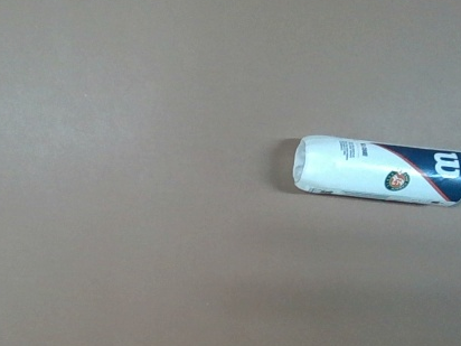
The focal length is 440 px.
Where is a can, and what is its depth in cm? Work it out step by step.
Location: (331, 166)
Edges: (381, 200), (388, 143)
Apparent span = √((388 − 381)² + (200 − 143)²) = 57 px
Physical span ≈ 7.3 cm
Depth = focal length × physical span ÷ apparent span = 440 × 7.3 ÷ 57 = 56.4 cm
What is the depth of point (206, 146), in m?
0.614
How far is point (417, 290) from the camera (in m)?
0.638
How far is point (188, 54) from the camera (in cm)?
59.5
